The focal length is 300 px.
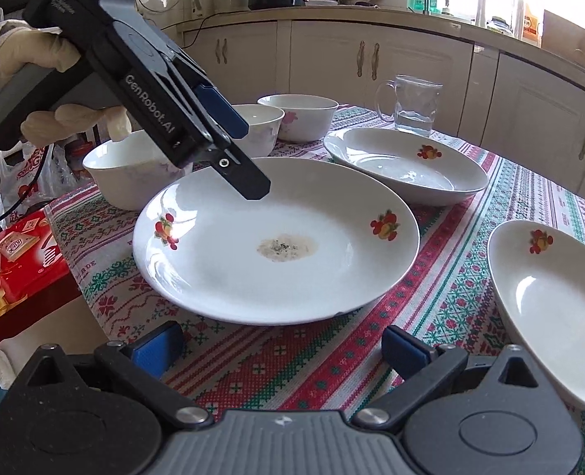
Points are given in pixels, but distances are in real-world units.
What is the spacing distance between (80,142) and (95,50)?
1.534 meters

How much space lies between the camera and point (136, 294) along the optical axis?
172mm

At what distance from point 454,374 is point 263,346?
98mm

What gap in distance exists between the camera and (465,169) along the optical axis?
309mm

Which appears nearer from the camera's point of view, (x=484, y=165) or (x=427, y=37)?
(x=484, y=165)

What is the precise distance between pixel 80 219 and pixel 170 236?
0.420 feet

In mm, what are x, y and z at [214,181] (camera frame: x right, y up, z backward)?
(-65, 47, -248)

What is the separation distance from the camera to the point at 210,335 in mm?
151

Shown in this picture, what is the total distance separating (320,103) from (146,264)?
1.191 feet

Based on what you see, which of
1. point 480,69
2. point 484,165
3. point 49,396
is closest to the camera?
point 49,396

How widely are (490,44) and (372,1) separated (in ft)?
2.808

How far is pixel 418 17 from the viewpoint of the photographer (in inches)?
29.02

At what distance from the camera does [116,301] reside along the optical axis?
0.546 ft

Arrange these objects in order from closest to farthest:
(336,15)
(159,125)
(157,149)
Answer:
1. (159,125)
2. (157,149)
3. (336,15)

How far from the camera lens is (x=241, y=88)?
1.443 metres

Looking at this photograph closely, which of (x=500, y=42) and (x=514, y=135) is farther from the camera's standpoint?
(x=514, y=135)

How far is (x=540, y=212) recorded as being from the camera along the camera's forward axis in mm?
291

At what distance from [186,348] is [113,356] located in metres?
0.071

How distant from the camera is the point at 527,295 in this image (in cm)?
17.5

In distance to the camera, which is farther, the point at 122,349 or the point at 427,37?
the point at 427,37

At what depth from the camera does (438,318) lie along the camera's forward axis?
0.543 ft

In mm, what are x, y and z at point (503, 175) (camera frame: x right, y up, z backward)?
(317, 98, -377)

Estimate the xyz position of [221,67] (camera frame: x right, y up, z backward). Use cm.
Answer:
(-37.7, 93.5, -146.0)
